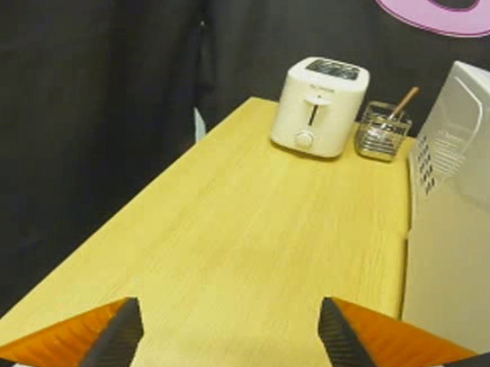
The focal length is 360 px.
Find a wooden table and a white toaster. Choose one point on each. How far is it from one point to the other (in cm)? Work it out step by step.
Wooden table: at (234, 258), depth ≈ 36.8 cm
White toaster: at (319, 106), depth ≈ 51.1 cm
Difference across the image ≈ 24.8 cm
Depth difference = 51.1 − 36.8 = 14.3 cm
Total distance = √(difference across the image² + depth difference²) = √(24.8² + 14.3²) = 28.6 cm
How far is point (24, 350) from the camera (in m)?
0.085
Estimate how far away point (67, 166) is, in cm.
53.2
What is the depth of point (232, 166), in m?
0.519
